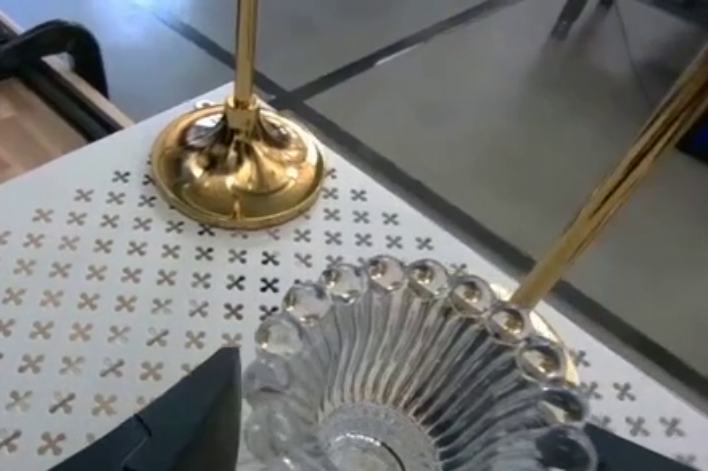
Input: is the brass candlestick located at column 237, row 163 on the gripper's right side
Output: Nope.
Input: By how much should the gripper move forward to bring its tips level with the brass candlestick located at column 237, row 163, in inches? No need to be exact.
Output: 4 in along the approach axis.
